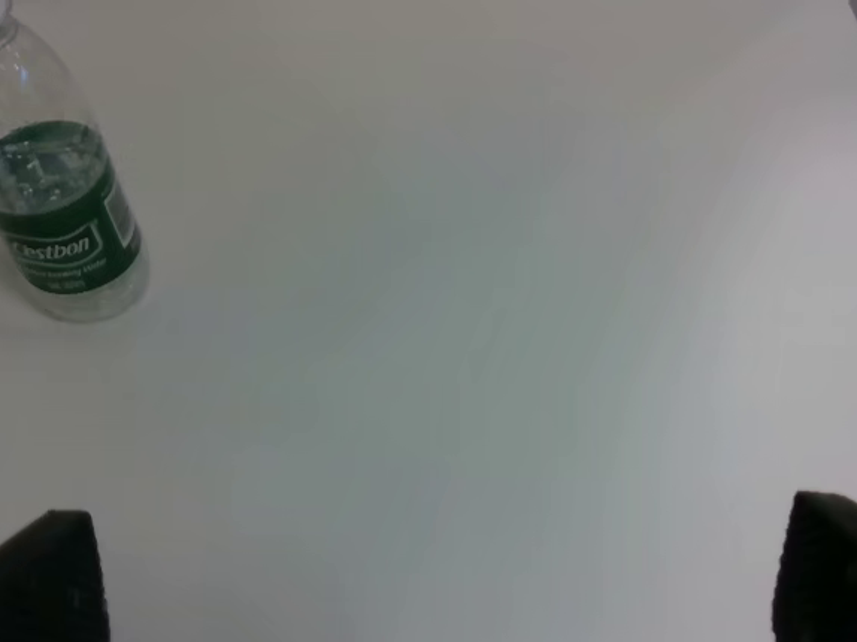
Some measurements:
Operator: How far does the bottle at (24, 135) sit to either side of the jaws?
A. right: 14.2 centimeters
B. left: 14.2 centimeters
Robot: B. left: 14.2 centimeters
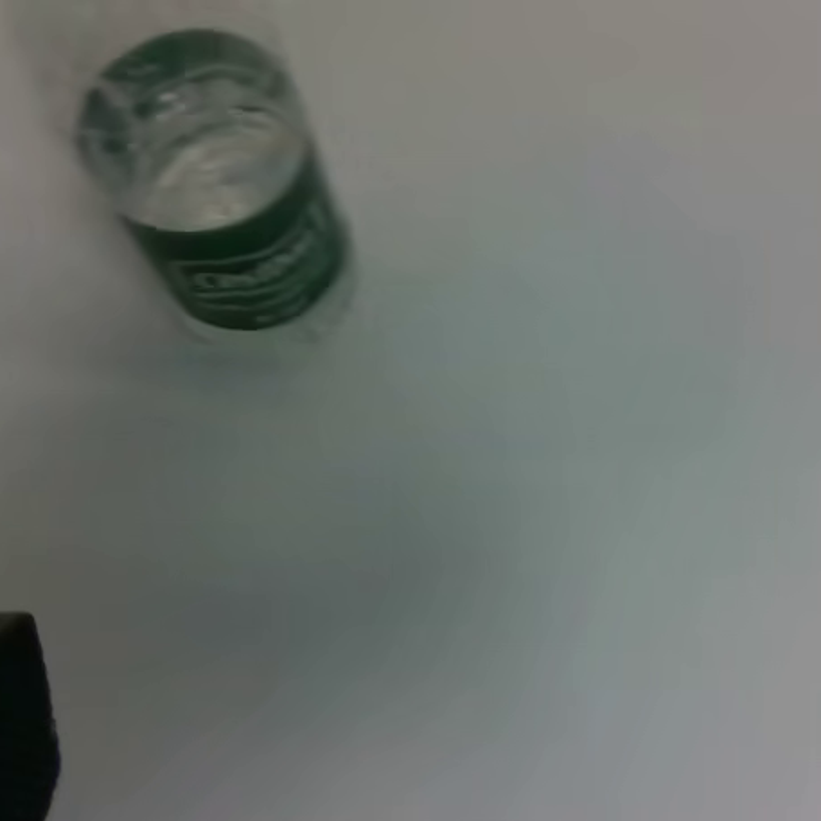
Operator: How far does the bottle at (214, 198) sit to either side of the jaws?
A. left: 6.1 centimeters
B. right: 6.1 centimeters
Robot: A. left: 6.1 centimeters
